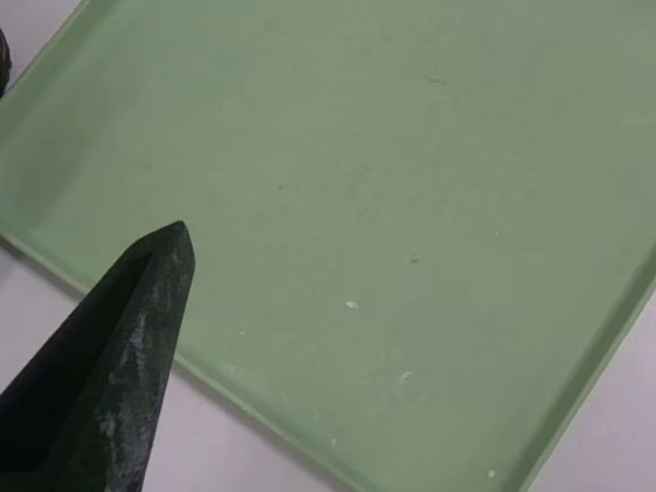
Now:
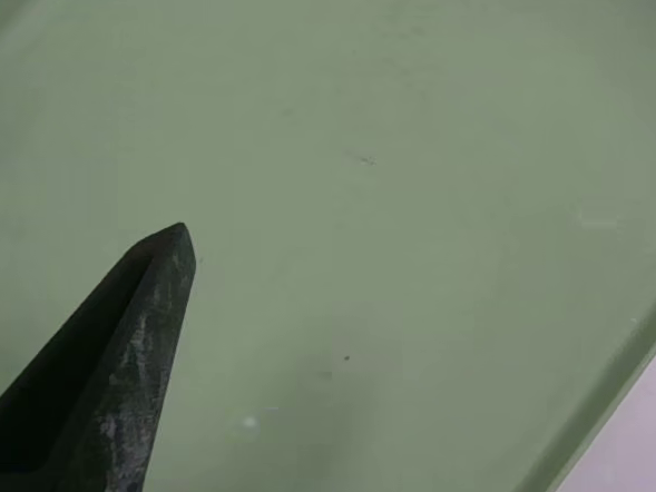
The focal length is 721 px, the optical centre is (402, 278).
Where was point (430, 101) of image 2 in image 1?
[482, 28]
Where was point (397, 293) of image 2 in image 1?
[467, 189]
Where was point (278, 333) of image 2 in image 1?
[369, 229]
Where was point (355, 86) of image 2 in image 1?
[417, 20]
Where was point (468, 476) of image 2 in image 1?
[541, 339]
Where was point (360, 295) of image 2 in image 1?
[436, 193]
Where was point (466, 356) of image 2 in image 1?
[531, 238]
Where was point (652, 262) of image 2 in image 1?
out of view
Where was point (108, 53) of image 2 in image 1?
[207, 11]
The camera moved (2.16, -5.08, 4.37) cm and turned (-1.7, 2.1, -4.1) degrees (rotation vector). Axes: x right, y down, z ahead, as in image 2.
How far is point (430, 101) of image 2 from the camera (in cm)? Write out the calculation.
In image 1: (482, 28)
Lens distortion: small
With the camera's turn undone = (482, 28) rotated by (1.7, -2.1, 4.1) degrees = (475, 10)
Parallax in y = 10 - 101 = -91 px
Pixels from centre = 10 - 278 = -268 px
Depth = (focal length * move down - pixels from centre * move ahead) / parallax = (721 * (-5.08) - (-268) * 4.37) / (-91) = (-3662.68 - (-1171.16)) / (-91) = -2491.52 / (-91) = 27.4 cm
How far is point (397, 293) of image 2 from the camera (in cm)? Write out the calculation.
In image 1: (467, 189)
Lens distortion: small
With the camera's turn undone = (467, 189) rotated by (1.7, -2.1, 4.1) degrees = (448, 171)
Parallax in y = 171 - 293 = -122 px
Pixels from centre = 171 - 278 = -107 px
Depth = (focal length * move down - pixels from centre * move ahead) / parallax = (721 * (-5.08) - (-107) * 4.37) / (-122) = (-3662.68 - (-467.59)) / (-122) = -3195.09 / (-122) = 26.2 cm
